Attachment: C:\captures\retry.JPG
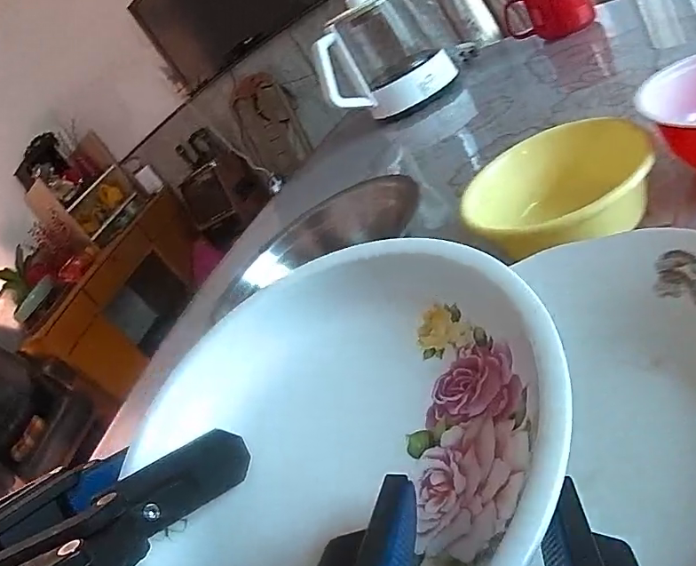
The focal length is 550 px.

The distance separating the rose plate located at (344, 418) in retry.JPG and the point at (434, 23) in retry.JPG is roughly 196.1cm.
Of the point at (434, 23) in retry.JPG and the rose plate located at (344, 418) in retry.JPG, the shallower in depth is the rose plate located at (344, 418) in retry.JPG.
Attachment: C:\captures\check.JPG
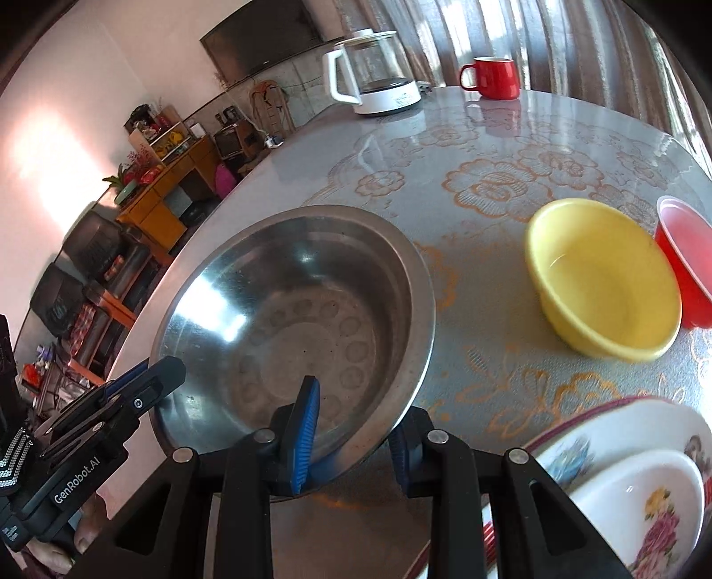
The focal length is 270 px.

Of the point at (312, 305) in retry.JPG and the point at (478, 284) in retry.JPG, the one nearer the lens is the point at (478, 284) in retry.JPG.
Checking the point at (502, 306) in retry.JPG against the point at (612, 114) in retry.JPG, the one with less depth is the point at (502, 306) in retry.JPG.
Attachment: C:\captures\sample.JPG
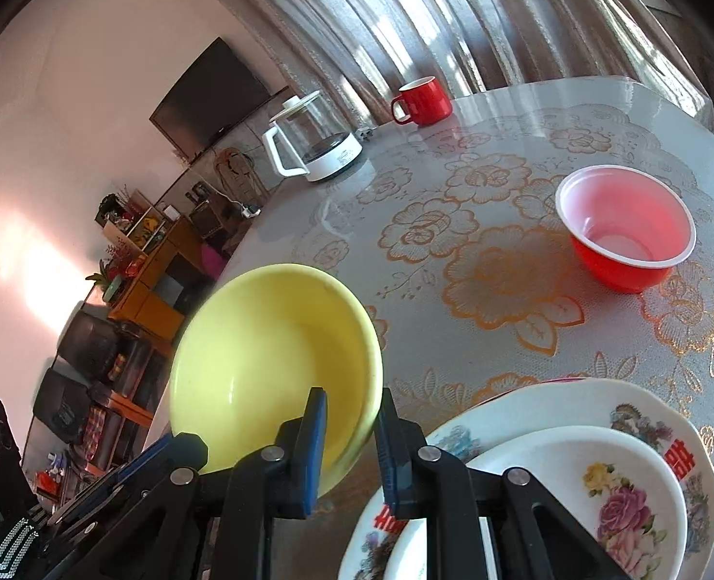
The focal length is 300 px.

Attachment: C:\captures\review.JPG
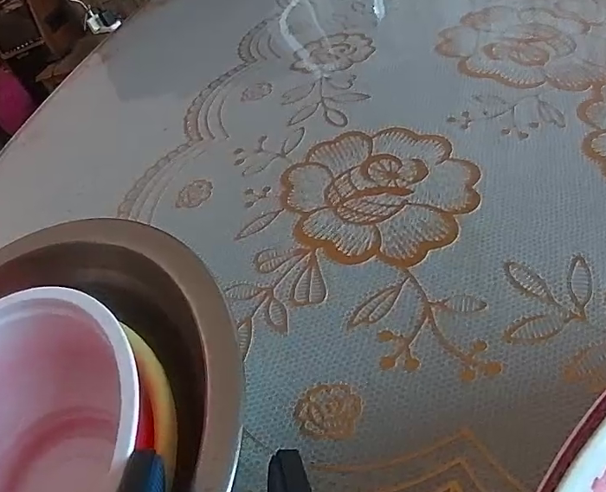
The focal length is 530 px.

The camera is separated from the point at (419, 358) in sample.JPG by 21.4cm.
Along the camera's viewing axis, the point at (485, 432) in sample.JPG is 11.9cm out.
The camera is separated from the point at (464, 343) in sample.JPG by 20.4cm.
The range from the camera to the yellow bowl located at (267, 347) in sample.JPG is 15.9cm.
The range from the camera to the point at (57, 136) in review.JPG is 38.6cm.
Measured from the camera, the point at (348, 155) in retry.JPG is 74.8cm away.
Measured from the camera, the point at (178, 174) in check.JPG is 200.0cm away.
